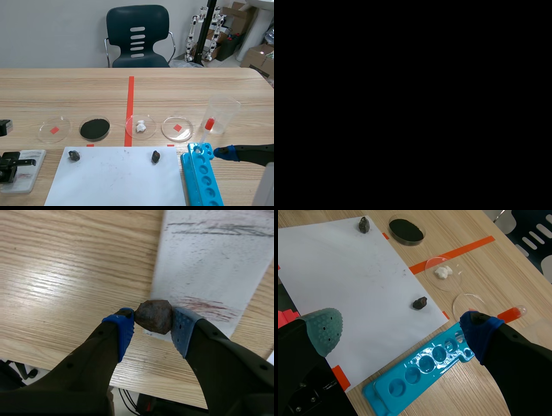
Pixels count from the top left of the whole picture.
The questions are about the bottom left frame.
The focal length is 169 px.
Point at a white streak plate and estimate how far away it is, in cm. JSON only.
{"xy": [205, 266], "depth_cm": 10.3}
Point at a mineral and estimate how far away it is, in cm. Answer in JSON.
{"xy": [154, 316], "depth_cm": 13.3}
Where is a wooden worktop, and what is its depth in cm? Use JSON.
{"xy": [73, 274], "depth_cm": 12.9}
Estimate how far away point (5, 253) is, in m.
0.129
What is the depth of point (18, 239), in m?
0.121
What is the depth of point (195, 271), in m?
0.105
